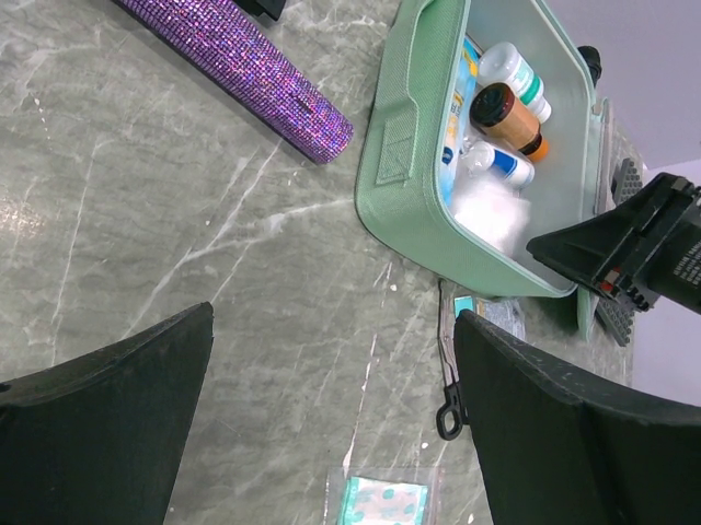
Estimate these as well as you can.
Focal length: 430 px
### Along the approach axis, how far is the mint-green case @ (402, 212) ahead of the jaws? [centimeters] A rough figure will do. Reply in plain English.
The forward distance from the fingertips along the gripper's axis to the mint-green case is 14 centimeters.

### Give me the side offset to the mint-green case, measured from the fingertips. [centimeters] A rough figure will do. Reply in plain English.
To be in line with the mint-green case, the fingertips should slide 4 centimeters to the right.

### Estimate how far the blue packet @ (466, 82) sits to the left or right of the gripper tips. [centimeters] A rough figure will do. Reply in plain English.
The horizontal offset in the image from the tool tip to the blue packet @ (466, 82) is 11 centimeters to the right.

